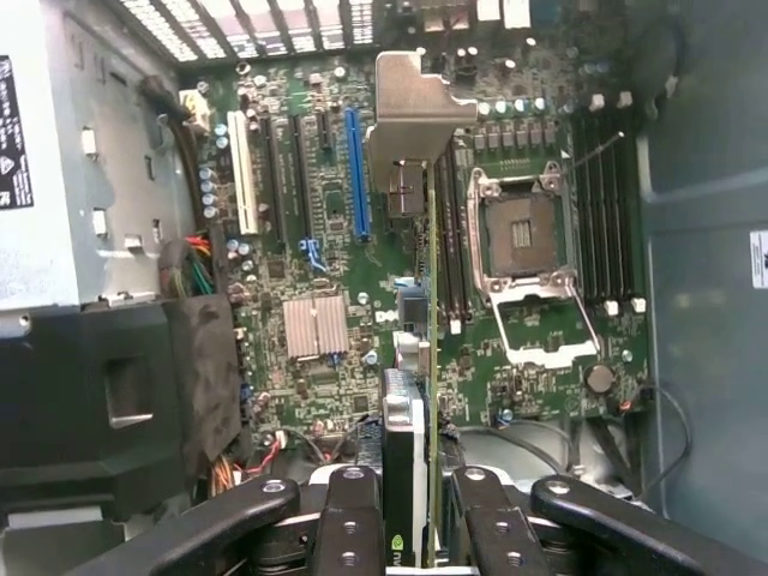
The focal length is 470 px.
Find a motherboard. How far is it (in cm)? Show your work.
Pixel: (537, 180)
Edges: (225, 245), (638, 209)
Apparent span = √((638 - 225)² + (245 - 209)²) = 415 px
Actual span ≈ 30.4 cm
Depth = focal length × actual span / apparent span = 470 × 30.4 / 415 = 34.4 cm
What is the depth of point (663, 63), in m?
0.306
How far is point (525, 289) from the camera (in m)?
0.343
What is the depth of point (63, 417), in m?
0.205
